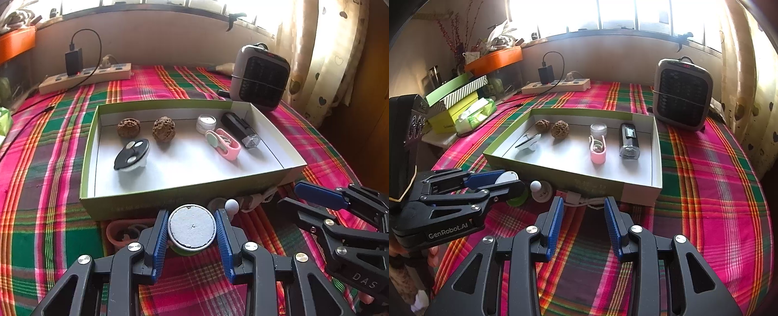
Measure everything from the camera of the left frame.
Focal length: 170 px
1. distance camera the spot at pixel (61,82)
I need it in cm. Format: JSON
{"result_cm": 29.0}
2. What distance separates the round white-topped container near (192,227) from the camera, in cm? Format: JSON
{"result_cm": 10.5}
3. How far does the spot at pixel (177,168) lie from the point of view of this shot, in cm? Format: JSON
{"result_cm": 18.3}
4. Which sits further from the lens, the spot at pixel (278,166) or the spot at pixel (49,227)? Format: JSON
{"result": "spot at pixel (278,166)"}
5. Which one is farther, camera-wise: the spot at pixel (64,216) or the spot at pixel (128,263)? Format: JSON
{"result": "spot at pixel (64,216)"}
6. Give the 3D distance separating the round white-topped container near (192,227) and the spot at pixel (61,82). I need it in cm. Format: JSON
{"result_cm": 43.5}
